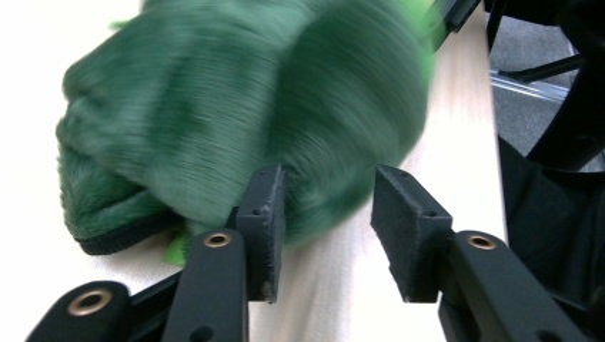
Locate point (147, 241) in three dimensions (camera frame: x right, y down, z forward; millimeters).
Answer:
(-73, 33, 144)

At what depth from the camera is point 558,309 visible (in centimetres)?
5.1

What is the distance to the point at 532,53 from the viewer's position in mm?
1317

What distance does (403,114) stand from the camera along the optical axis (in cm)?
12.8

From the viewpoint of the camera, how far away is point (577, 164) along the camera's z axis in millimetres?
399

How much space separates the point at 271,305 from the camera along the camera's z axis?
13.6 cm

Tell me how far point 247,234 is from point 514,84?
146.9cm

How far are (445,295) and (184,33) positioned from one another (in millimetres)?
133

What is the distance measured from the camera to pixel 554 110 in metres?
1.183

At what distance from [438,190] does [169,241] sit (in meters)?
0.145

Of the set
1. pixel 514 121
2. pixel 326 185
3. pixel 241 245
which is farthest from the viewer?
pixel 514 121

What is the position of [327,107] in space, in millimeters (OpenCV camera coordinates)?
(10, -25, 120)

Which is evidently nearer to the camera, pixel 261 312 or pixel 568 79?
pixel 261 312

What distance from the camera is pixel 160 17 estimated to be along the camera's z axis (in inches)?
5.21

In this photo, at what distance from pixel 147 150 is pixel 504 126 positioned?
1280mm

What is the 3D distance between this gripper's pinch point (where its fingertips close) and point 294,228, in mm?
19

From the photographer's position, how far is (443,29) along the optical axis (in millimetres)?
152

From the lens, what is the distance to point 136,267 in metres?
0.138

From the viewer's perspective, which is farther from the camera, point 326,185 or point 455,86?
point 455,86

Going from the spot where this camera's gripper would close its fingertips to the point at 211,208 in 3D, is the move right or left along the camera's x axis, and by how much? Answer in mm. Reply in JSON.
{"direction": "left", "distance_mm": 44}

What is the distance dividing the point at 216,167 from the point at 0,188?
116 mm

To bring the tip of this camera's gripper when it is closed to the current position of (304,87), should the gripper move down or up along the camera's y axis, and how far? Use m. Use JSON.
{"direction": "up", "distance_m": 0.040}

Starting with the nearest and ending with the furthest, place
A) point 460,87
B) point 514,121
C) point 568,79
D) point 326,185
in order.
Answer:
point 326,185
point 460,87
point 514,121
point 568,79

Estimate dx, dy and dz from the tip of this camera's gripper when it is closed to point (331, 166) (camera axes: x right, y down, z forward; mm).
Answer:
(2, -10, 11)

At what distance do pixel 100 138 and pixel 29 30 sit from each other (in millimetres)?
159

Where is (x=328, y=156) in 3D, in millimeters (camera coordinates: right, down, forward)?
(10, -6, 123)

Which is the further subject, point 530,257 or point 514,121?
point 514,121
